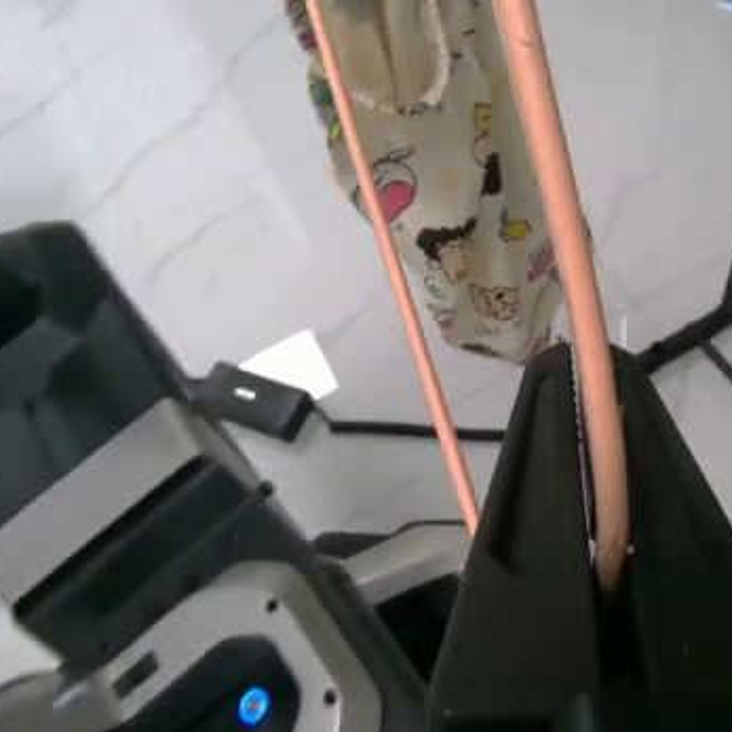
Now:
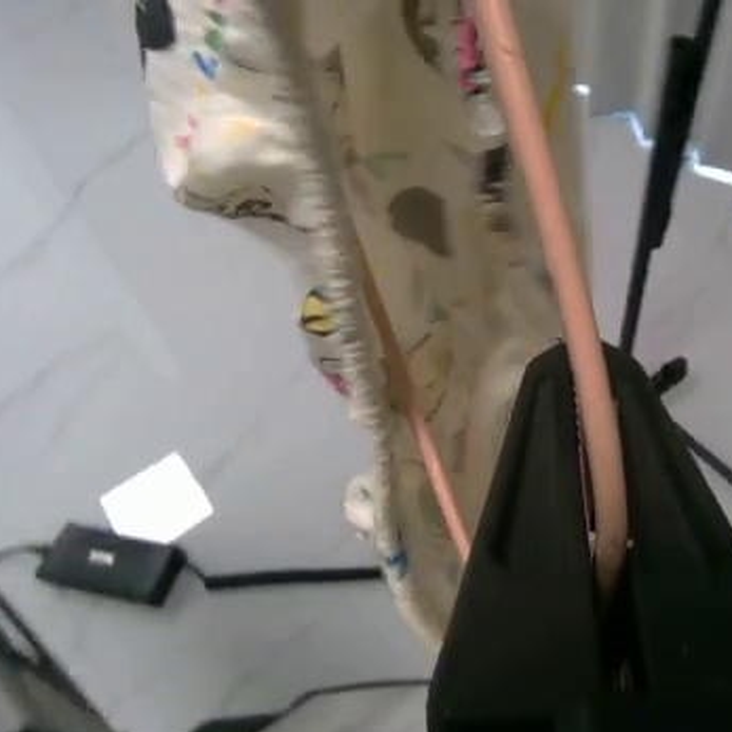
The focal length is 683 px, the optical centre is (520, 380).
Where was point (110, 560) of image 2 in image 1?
[252, 396]
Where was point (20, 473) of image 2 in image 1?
[179, 316]
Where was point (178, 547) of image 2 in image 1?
[308, 394]
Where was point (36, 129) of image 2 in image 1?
[198, 3]
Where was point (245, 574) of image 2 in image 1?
[364, 423]
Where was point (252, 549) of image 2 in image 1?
[371, 402]
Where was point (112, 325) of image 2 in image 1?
[259, 191]
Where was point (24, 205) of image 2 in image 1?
[186, 75]
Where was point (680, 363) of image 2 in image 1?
out of view
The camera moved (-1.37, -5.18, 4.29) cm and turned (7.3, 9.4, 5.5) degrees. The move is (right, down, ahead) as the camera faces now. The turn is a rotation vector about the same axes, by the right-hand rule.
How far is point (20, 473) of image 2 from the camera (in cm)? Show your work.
In image 1: (179, 316)
Lens distortion: too large to triangulate
Depth ≈ 120.4 cm
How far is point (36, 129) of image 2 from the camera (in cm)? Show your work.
In image 1: (198, 3)
Lens distortion: too large to triangulate
Depth ≈ 171.2 cm
